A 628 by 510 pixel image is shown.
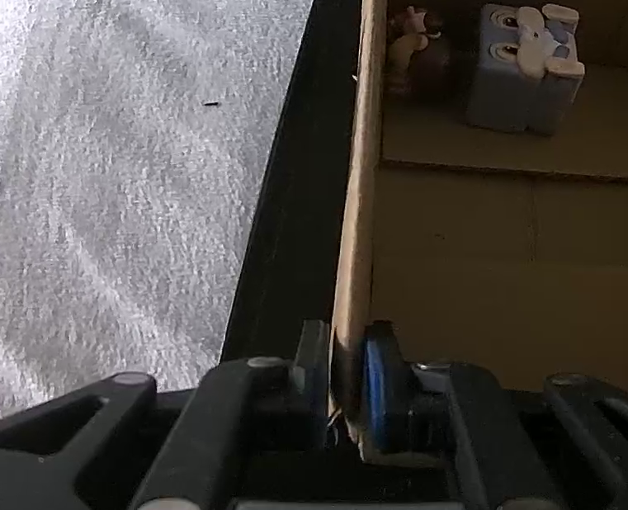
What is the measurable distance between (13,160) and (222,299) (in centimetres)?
12.8

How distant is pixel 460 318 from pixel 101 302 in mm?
141

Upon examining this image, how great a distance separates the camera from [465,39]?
0.25 m

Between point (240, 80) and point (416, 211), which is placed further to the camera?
point (240, 80)

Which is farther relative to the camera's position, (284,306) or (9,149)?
(9,149)

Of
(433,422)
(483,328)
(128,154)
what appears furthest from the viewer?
(128,154)

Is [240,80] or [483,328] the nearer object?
[483,328]

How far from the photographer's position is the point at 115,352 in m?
0.23

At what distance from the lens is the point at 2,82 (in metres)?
0.29

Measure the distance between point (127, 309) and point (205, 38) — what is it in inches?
5.61

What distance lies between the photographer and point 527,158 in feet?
0.80

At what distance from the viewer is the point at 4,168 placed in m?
0.27

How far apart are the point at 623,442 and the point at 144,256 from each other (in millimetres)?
209

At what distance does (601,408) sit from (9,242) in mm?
247

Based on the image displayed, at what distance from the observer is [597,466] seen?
2.73 inches

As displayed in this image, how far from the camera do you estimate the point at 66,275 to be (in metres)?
0.25

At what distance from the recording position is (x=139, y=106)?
0.28m

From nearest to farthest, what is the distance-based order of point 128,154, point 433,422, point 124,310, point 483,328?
1. point 433,422
2. point 483,328
3. point 124,310
4. point 128,154

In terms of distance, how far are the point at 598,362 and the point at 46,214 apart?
23.5cm

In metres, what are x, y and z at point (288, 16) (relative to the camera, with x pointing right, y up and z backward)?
(-0.014, 0.121, -0.298)

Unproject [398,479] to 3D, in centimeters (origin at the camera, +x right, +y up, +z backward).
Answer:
(2.8, -7.6, -19.8)

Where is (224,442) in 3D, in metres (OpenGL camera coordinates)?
(-0.012, -0.025, -0.077)

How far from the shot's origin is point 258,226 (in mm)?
222
